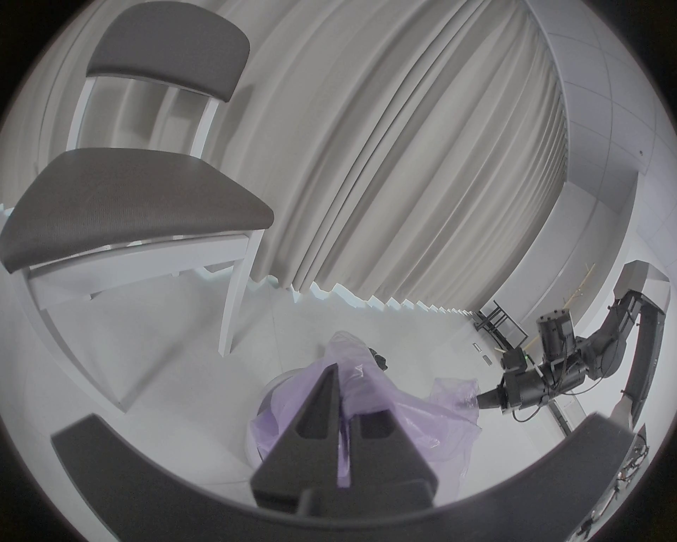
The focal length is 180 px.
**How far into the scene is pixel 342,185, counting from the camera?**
approx. 61.8 centimeters

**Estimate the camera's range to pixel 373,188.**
approx. 73.6 centimeters

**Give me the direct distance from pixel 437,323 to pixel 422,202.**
approx. 112.3 centimeters

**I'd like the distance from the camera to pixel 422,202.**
approx. 81.2 centimeters

